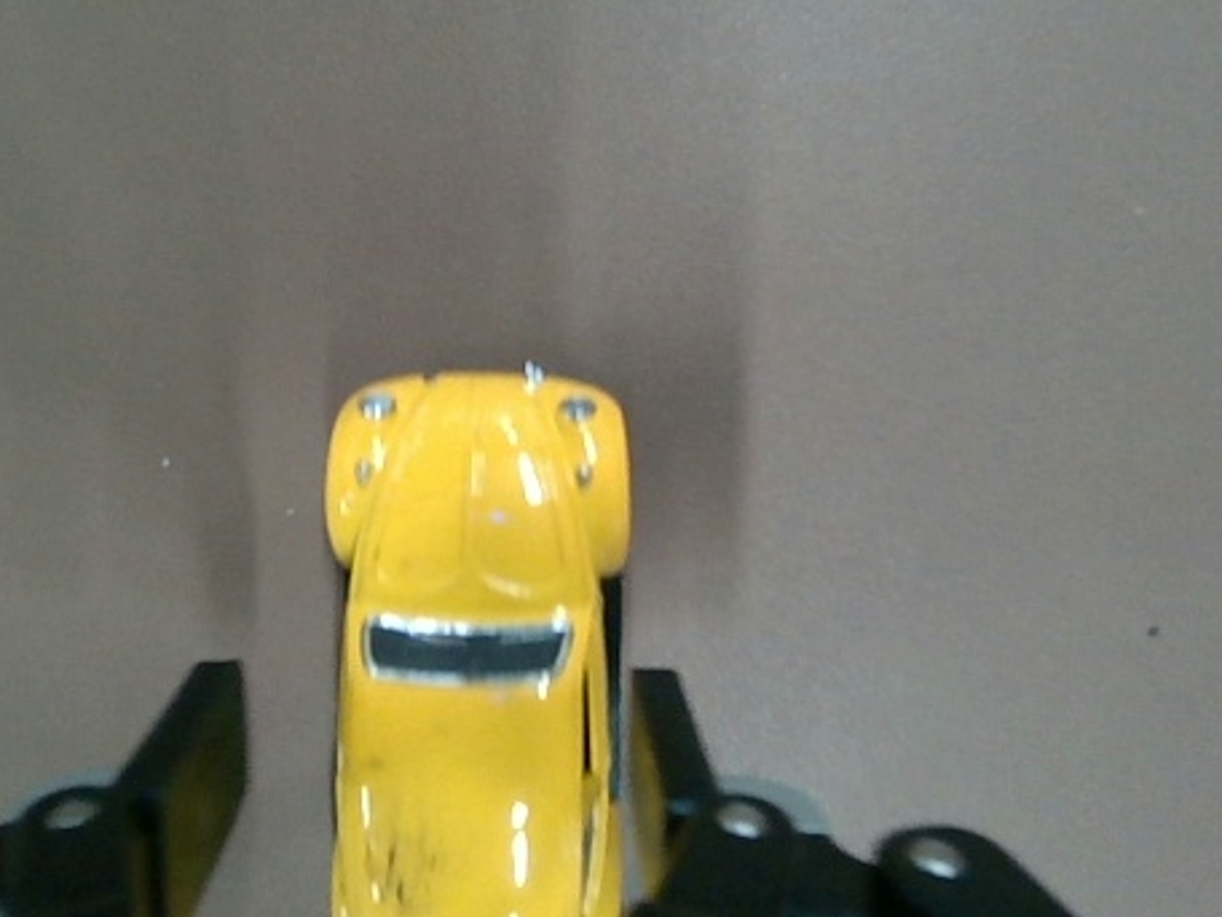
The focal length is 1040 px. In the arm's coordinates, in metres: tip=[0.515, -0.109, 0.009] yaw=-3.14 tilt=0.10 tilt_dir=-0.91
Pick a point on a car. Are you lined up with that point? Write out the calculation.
Car: pixel (478, 685)
Spot straight below the gripper: (442, 717)
Offset right in the image ≈ 0.009 m
Offset up in the image ≈ 0.017 m
Image right, in the arm's axes = (cos(yaw), sin(yaw)) = (cos(-3.14), sin(-3.14)) = (-1.000, -0.002)
Image up, in the arm's axes = (-sin(yaw), cos(yaw)) = (0.002, -1.000)
Move = offset right × image right + offset up × image up = 0.009 × (-1.000, -0.002) + 0.017 × (0.002, -1.000) = (-0.009, -0.017) m
Goal = tip + move = (0.515, -0.109) + (-0.009, -0.017) = (0.506, -0.126) m
Distance to move = √((-0.009)² + (-0.017)²) = 0.019 m
Lined up (within 0.02 m)? 0.019 < 0.02, so yes
